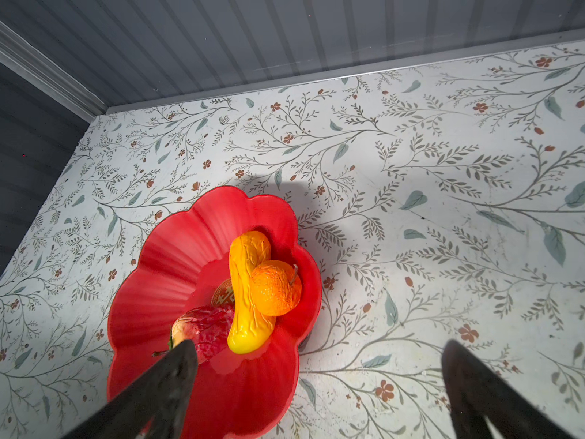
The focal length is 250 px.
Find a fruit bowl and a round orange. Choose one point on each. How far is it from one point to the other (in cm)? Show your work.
Fruit bowl: at (243, 386), depth ≈ 24.7 cm
Round orange: at (275, 281), depth ≈ 23.0 cm
Gap across the image ≈ 10.9 cm
Depth gap = 24.7 - 23.0 = 1.7 cm
Distance = √(gap across the image² + depth gap²) = √(10.9² + 1.7²) = 11.0 cm
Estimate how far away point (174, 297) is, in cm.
31.6
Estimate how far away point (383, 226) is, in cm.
28.3
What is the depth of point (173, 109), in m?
0.500
